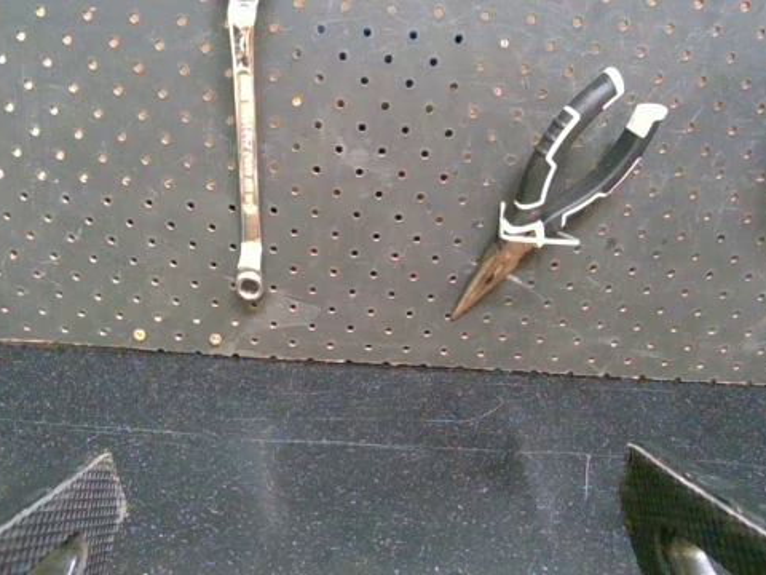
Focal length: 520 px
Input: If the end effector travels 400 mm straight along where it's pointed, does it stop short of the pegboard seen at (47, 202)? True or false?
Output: False.
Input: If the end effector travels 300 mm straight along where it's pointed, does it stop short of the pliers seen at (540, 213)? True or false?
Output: False.
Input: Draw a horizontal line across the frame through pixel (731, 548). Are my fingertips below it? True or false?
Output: False.
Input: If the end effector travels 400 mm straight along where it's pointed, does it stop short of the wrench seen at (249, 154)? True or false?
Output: False.
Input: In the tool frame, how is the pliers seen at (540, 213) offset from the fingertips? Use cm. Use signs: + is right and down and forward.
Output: [9.2, 2.2, 22.8]
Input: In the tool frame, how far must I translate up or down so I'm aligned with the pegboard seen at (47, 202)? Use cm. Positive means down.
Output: 2.0
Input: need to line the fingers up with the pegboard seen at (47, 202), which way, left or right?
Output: left
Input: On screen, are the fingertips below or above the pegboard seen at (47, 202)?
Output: Below.
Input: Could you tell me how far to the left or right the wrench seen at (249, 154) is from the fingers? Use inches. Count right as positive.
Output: -3.1
